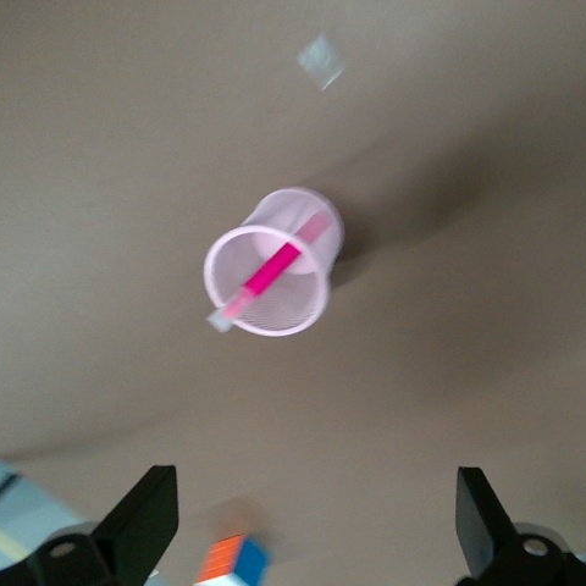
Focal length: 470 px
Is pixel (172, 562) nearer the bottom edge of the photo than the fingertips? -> yes
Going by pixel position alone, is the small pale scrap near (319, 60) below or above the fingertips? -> above
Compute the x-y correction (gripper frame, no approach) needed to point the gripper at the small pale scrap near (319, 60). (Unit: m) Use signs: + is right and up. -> (-0.012, 0.218)
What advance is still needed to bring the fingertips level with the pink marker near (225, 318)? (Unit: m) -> 0.189
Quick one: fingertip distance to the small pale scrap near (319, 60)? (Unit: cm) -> 29.4
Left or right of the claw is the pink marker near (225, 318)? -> left
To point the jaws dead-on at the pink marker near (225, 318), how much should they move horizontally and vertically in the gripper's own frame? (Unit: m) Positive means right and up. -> (-0.082, 0.031)
